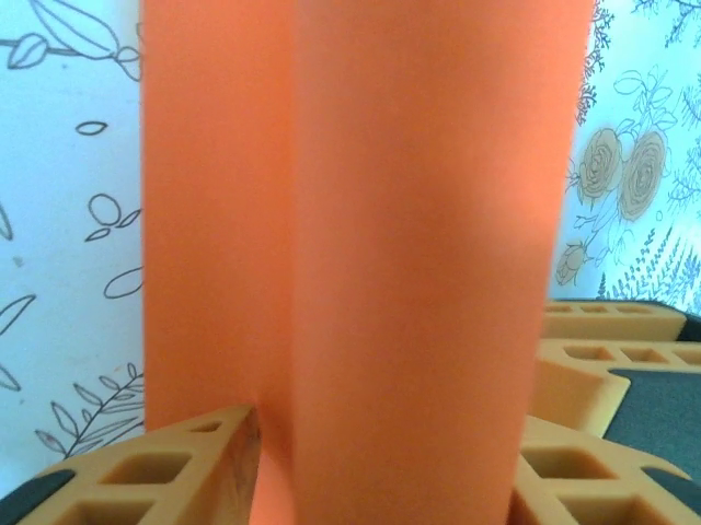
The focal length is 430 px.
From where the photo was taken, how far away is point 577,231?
0.169 m

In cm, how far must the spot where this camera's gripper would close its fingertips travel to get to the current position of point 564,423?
4.8

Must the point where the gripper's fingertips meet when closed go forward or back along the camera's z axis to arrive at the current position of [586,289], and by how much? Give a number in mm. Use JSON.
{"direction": "forward", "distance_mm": 94}

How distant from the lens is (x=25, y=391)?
0.075 meters

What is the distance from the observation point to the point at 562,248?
165 millimetres

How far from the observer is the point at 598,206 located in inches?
6.77

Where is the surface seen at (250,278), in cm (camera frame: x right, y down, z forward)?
(-1.8, 0.3, 8.3)

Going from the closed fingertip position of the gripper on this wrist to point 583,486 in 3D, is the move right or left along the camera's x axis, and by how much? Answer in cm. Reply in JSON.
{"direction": "right", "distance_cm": 3.1}

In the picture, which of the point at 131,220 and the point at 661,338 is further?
the point at 661,338

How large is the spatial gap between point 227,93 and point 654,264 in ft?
0.785

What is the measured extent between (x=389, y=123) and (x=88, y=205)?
0.055 meters

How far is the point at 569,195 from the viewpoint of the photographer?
0.515ft

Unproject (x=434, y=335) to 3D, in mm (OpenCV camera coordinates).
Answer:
(10, 8, 49)

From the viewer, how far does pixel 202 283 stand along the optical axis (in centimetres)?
8.3

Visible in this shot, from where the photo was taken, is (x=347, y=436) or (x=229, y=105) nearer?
(x=347, y=436)

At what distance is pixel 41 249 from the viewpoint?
0.230ft

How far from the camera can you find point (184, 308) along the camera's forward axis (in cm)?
8.4

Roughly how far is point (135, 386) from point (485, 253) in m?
0.074

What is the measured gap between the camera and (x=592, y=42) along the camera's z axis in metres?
0.138

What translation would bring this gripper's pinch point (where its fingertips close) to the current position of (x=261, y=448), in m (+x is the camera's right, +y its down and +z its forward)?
(-0.021, 0.006, 0.002)

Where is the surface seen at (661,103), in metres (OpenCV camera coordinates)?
(0.131, -0.066, 0.177)

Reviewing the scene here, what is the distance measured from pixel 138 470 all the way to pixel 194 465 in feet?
0.042

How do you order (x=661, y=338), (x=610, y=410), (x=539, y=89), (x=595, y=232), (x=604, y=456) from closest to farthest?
(x=539, y=89) → (x=604, y=456) → (x=610, y=410) → (x=661, y=338) → (x=595, y=232)

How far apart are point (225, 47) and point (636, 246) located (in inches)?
8.29

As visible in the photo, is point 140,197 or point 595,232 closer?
point 140,197

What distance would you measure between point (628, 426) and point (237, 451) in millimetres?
82

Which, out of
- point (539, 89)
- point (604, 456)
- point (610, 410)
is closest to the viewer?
point (539, 89)
